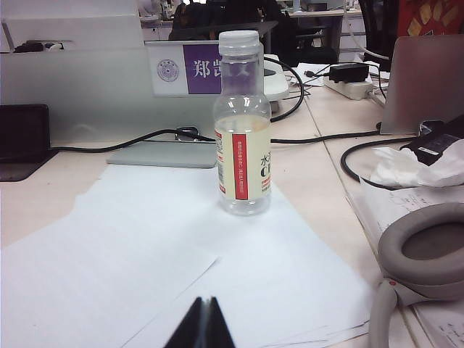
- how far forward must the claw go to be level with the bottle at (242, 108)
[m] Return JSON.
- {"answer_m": 0.263}
